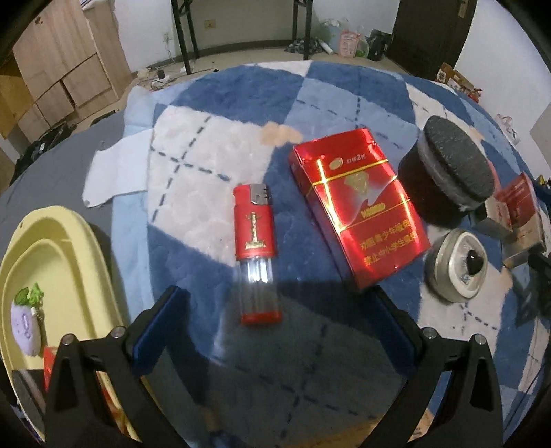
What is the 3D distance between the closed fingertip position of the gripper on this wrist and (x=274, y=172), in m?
0.070

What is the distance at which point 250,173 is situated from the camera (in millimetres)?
134

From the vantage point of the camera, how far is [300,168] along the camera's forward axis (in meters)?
0.110

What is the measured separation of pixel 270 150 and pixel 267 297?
3.79 inches

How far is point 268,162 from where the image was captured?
0.450 ft

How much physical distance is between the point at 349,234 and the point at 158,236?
10.9 centimetres

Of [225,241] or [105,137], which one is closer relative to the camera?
[225,241]

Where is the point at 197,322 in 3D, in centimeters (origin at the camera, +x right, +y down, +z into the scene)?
(-4.1, 5.2, 10.2)

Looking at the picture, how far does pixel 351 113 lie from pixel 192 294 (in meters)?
0.186

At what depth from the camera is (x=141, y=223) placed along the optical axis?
0.393 ft

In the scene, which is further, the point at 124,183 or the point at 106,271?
the point at 124,183

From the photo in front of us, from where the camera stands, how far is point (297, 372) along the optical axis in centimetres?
9.3

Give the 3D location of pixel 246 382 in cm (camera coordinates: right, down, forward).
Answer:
(-1.4, 8.4, 9.1)

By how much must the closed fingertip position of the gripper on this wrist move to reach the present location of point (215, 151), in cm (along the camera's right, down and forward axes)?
(-4.0, -8.8, 0.9)

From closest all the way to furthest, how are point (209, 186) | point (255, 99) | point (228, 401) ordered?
point (228, 401), point (209, 186), point (255, 99)

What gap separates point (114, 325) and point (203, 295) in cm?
5.4

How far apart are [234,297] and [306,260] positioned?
0.044 m

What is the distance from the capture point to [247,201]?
4.68 inches

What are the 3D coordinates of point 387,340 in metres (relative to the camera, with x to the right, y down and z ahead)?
(0.051, 0.051, 0.074)

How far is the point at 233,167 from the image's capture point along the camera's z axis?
0.444 ft

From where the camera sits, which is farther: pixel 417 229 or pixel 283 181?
pixel 283 181

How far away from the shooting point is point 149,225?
12.0 centimetres

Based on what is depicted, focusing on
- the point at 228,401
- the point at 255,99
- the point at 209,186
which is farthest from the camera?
the point at 255,99

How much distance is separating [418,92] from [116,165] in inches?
13.96

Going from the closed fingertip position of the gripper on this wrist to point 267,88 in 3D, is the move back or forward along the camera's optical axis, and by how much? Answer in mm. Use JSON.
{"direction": "forward", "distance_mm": 38}

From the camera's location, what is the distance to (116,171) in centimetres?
13.5

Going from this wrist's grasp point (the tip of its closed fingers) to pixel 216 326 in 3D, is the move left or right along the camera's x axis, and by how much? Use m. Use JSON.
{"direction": "left", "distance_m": 0.030}
